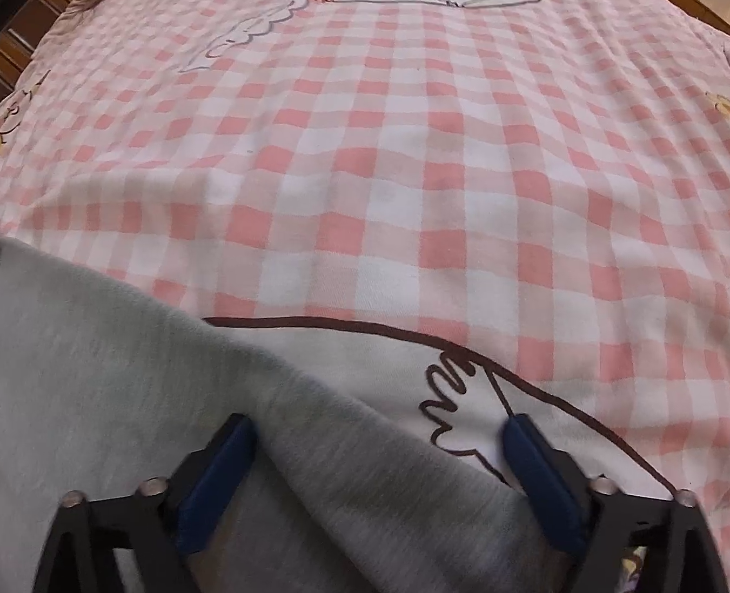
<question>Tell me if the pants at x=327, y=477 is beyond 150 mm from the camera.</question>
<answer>No.</answer>
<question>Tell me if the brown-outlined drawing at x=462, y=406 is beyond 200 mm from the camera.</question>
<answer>No.</answer>
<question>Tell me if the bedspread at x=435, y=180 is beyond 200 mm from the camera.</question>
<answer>No.</answer>
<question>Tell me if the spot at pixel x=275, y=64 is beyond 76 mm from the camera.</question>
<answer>Yes.</answer>
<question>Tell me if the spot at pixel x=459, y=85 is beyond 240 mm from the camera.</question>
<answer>No.</answer>
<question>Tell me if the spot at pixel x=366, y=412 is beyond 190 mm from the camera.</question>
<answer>No.</answer>
